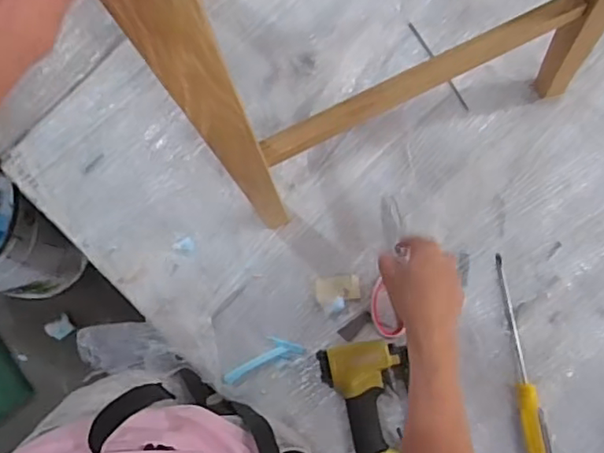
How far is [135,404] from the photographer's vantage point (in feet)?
1.619

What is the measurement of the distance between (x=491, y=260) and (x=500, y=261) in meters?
0.012

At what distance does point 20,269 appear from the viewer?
119.3 cm

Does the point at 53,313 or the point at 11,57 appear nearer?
the point at 11,57

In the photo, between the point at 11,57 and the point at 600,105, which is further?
the point at 600,105

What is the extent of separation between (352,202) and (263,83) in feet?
0.688

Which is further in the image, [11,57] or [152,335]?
[152,335]

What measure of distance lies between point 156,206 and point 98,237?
0.291ft

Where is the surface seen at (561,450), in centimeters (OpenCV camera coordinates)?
(34.3, 29.5, 69.8)

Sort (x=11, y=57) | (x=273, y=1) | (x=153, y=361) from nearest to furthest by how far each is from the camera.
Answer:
(x=11, y=57), (x=153, y=361), (x=273, y=1)

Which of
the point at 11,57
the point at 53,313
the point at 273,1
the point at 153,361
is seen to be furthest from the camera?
the point at 53,313

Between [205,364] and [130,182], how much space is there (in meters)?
0.275

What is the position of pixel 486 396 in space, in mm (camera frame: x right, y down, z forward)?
(250, 230, 731)

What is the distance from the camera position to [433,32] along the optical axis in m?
0.841

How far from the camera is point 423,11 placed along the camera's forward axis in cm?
84.1

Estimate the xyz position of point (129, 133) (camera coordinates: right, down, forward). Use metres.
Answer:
(-0.237, -0.125, 0.839)

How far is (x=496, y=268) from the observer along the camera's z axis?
761 mm

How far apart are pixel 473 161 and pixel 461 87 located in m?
0.107

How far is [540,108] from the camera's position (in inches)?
31.41

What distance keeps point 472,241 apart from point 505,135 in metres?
0.158

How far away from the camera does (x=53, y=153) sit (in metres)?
0.856

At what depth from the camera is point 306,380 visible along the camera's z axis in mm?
760

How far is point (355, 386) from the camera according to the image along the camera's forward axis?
2.342 feet
